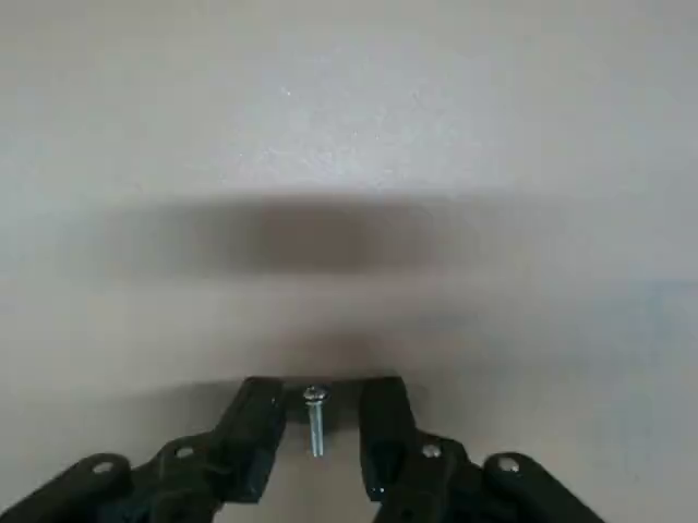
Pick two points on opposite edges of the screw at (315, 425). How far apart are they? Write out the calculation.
Physical span ~ 2.8 cm
Opposite edges: (315, 386), (315, 457)
Span in pixels = 457 - 386 = 71 px
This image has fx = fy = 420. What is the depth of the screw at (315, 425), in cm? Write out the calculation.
Distance = focal length * physical span / span in pixels = 420 * 2.8 / 71 = 16.6 cm
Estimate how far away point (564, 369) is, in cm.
16.5
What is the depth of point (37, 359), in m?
0.158
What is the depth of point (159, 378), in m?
0.161
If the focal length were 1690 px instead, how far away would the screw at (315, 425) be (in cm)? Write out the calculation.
Distance = focal length * physical span / span in pixels = 1690 * 2.8 / 71 = 66.6 cm
